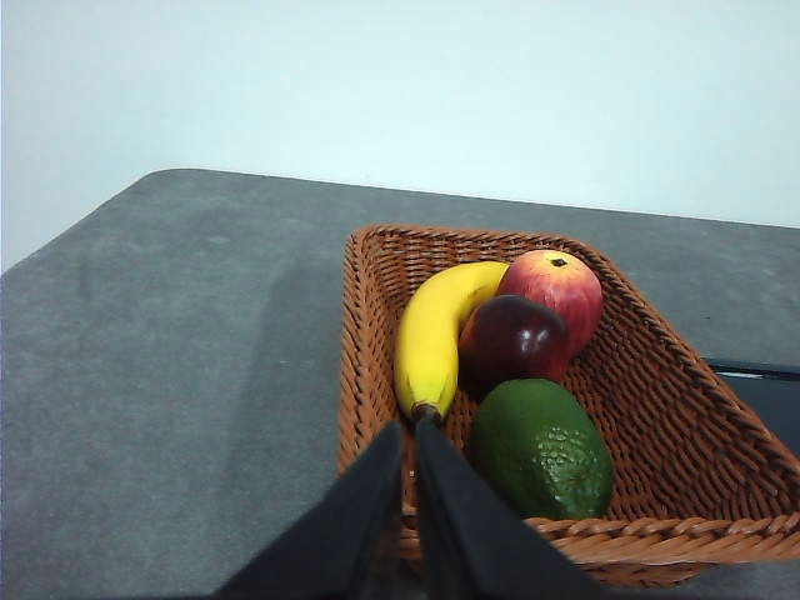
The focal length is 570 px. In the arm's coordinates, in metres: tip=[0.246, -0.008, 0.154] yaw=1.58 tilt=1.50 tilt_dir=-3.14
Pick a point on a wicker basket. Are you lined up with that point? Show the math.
Wicker basket: pixel (706, 484)
Where the gripper would land if lowered vertically: below the image
Gap right in the image: about 0.147 m
Gap up in the image: about 0.108 m
Image right, in the arm's axes = (cos(yaw), sin(yaw)) = (cos(1.58), sin(1.58)) = (-0.009, 1.000)
Image up, in the arm's axes = (-sin(yaw), cos(yaw)) = (-1.000, -0.009)
Move = gap right * image right + gap up * image up = 0.147 * (-0.009, 1.000) + 0.108 * (-1.000, -0.009) = (-0.109, 0.146) m
New position = tip + move = (0.246, -0.008) + (-0.109, 0.146) = (0.137, 0.138) m
Distance to move = sqrt((-0.109)^2 + 0.146^2) = 0.182 m
Lined up (within 0.02 m)? 0.182 >= 0.02, so no
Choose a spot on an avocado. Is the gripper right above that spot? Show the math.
Avocado: pixel (538, 449)
Where the gripper would land if lowered vertically: below the image
Gap right in the image: about 0.060 m
Gap up in the image: about 0.092 m
Image right, in the arm's axes = (cos(yaw), sin(yaw)) = (cos(1.58), sin(1.58)) = (-0.009, 1.000)
Image up, in the arm's axes = (-sin(yaw), cos(yaw)) = (-1.000, -0.009)
Move = gap right * image right + gap up * image up = 0.060 * (-0.009, 1.000) + 0.092 * (-1.000, -0.009) = (-0.093, 0.059) m
New position = tip + move = (0.246, -0.008) + (-0.093, 0.059) = (0.153, 0.051) m
Distance to move = sqrt((-0.093)^2 + 0.059^2) = 0.110 m
Lined up (within 0.02 m)? 0.110 >= 0.02, so no
